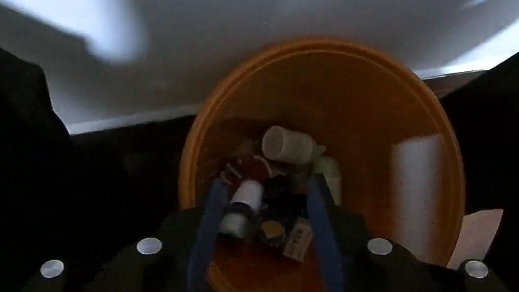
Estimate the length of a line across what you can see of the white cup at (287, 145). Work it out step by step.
Actual span ≈ 8.4 cm
Endpoints: (262, 139), (318, 154)
Apparent span = √((318 − 262)² + (154 − 139)²) = 58 px
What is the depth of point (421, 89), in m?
0.259
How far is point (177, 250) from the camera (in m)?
0.080
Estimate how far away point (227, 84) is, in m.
0.234
